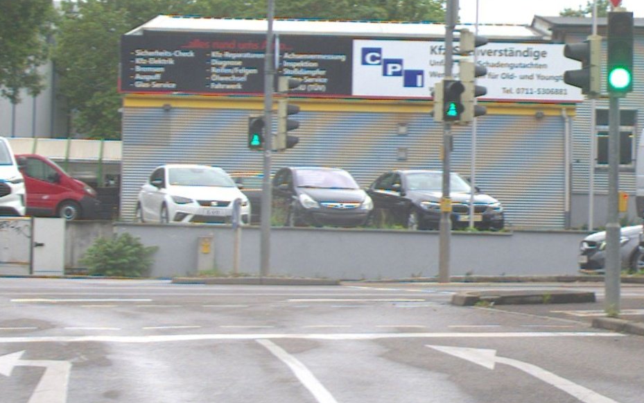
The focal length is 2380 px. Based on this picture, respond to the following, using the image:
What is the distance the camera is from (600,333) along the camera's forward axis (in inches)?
799

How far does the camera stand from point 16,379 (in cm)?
1521

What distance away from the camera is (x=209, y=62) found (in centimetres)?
6422

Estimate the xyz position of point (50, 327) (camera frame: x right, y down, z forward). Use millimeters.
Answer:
(-2343, 1077, 20503)

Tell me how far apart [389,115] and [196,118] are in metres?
5.22

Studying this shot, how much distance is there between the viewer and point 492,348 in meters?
18.4

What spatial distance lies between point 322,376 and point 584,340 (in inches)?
168

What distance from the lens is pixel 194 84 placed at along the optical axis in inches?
2528

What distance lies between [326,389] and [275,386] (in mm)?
379

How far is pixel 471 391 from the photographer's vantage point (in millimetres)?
15016

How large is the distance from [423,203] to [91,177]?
20606 millimetres

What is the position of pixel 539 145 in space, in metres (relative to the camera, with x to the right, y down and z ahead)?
(5.89, -1.51, 64.25)

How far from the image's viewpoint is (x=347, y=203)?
47.3 m

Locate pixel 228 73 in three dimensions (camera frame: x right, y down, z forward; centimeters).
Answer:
(-252, -342, 6415)

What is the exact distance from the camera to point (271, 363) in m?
16.8

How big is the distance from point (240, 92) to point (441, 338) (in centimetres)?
4499

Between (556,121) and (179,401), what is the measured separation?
50.6m

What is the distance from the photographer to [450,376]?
51.9ft
